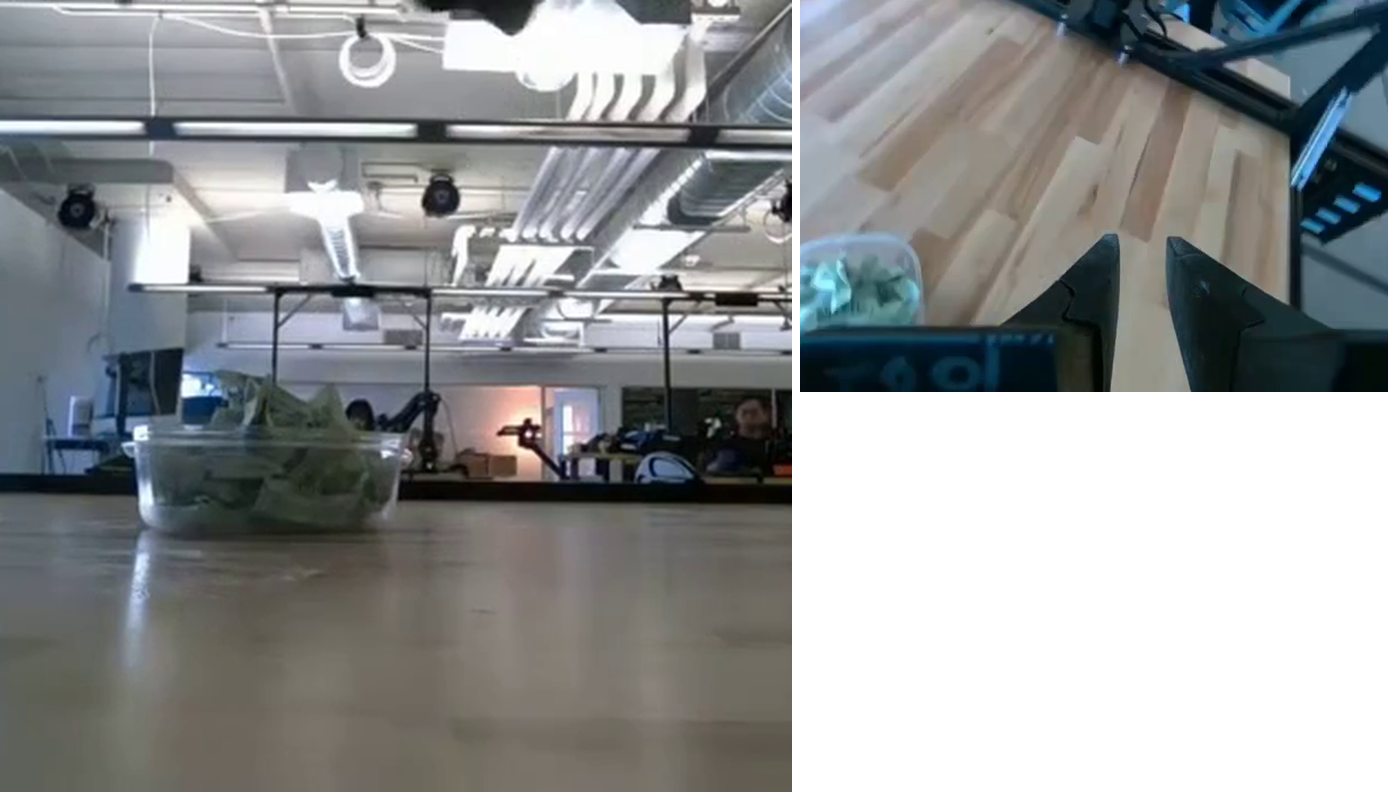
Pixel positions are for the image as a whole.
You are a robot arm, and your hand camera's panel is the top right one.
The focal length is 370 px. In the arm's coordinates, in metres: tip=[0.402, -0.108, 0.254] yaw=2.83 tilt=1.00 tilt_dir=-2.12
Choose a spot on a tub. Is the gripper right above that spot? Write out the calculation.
Tub: pixel (846, 293)
Where the gripper would land: (1023, 379)
Offset right in the picture ≈ -0.138 m
Offset up in the picture ≈ 0.043 m
Picture right, in the arm's axes = (cos(yaw), sin(yaw)) = (cos(2.83), sin(2.83)) = (-0.952, 0.307)
Picture up, in the arm's axes = (-sin(yaw), cos(yaw)) = (-0.307, -0.952)
Move = offset right · picture right + offset up · picture up = -0.138 · (-0.952, 0.307) + 0.043 · (-0.307, -0.952) = (0.118, -0.083) m
Goal = tip + move = (0.402, -0.108) + (0.118, -0.083) = (0.520, -0.191) m
Distance to move = √(0.118² + (-0.083)²) = 0.144 m
Lined up (within 0.02 m)? 0.144 ≥ 0.02, so no
